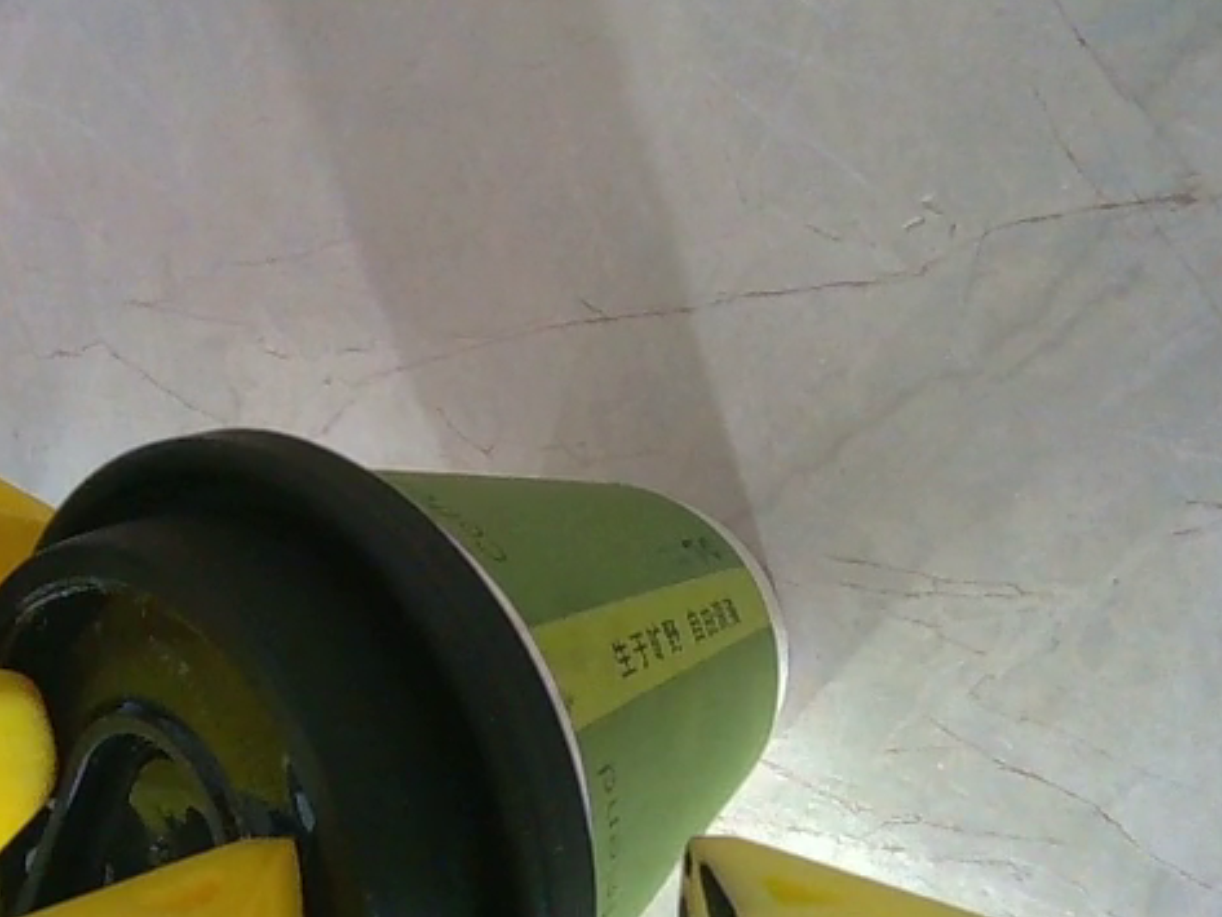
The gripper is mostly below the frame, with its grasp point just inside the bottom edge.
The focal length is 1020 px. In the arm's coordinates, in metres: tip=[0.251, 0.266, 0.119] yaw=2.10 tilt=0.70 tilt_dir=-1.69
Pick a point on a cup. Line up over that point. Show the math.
Cup: at (657, 634)
Where the gripper would land: (492, 890)
Gap right in the picture ~ -0.005 m (measured in the arm's xy plane; from this camera angle, the point appears right of the landing spot)
Gap up in the picture ~ 0.017 m
Picture right, in the arm's axes = (cos(yaw), sin(yaw)) = (cos(2.10), sin(2.10)) = (-0.505, 0.863)
Picture up, in the arm's axes = (-sin(yaw), cos(yaw)) = (-0.863, -0.505)
Move = gap right * picture right + gap up * picture up = -0.005 * (-0.505, 0.863) + 0.017 * (-0.863, -0.505) = (-0.012, -0.013) m
Target = tip + move = (0.251, 0.266) + (-0.012, -0.013) = (0.239, 0.253) m
Distance to move = sqrt((-0.012)**2 + (-0.013)**2) = 0.018 m
Lined up already (within 0.02 m)? 0.018 < 0.02, so yes
